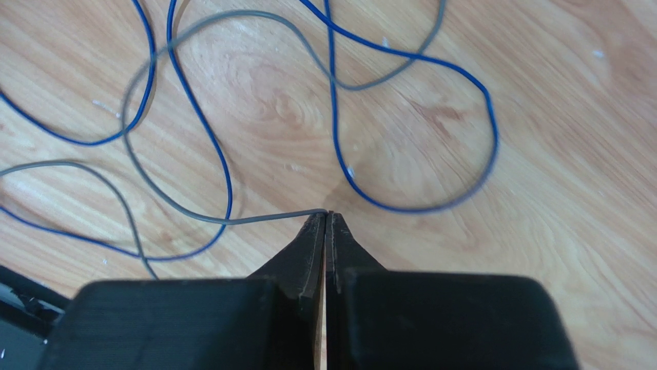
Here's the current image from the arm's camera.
What's the camera depth reading for the surface at (424, 68)? Give it in inches. 5.2 in
Does the surface at (624, 63) lie farther from the camera than the surface at (622, 230)? Yes or no? No
How far from the camera would you say the surface at (623, 315) is? Give it in inches. 7.0 in
What's the depth to the surface at (626, 161)? Give it in inches. 5.7 in
Please give distance of the surface at (424, 68) from the surface at (624, 63). Give it in inches. 3.1 in
What is the distance between the camera and the surface at (285, 212)? Give it in inches. 6.3 in
Quick sanity check: the surface at (89, 18) more than 3 in out from the camera? Yes or no? Yes
